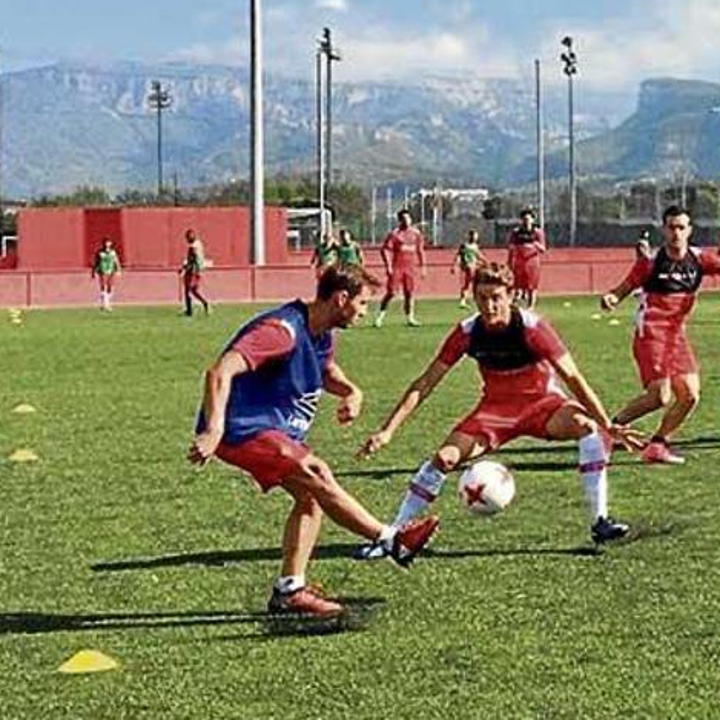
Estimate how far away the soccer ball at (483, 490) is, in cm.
962.5
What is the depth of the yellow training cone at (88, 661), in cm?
753.9
